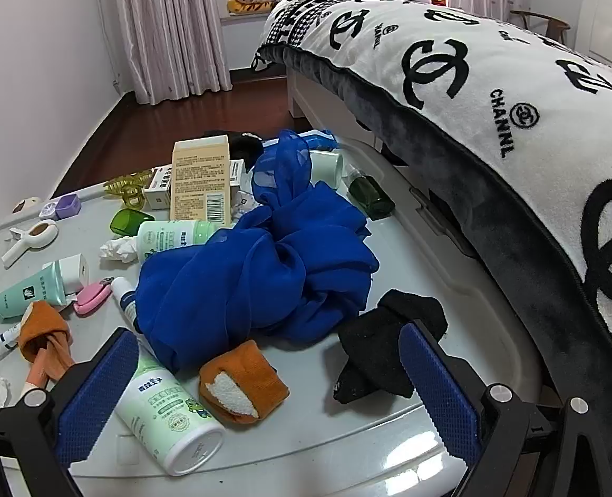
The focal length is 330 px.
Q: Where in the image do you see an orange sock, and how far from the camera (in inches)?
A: <241, 384>, 6.9 inches
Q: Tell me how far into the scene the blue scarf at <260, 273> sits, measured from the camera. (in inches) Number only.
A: 8.3
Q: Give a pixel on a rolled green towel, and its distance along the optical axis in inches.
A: no rolled green towel visible
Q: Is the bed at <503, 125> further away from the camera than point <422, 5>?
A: no
